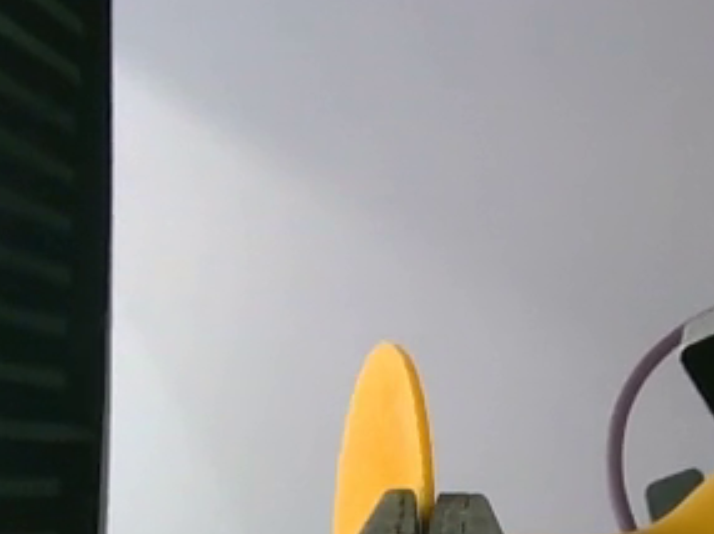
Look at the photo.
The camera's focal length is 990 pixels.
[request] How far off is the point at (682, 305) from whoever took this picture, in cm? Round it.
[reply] Approximately 85 centimeters
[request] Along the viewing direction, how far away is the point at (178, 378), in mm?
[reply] Approximately 1000 millimeters
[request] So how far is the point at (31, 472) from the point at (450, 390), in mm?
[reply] Approximately 1887 millimeters
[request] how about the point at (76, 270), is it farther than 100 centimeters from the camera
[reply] Yes
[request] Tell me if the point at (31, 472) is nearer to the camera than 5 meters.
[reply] Yes
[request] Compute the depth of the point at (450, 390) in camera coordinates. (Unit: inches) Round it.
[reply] Approximately 36 inches
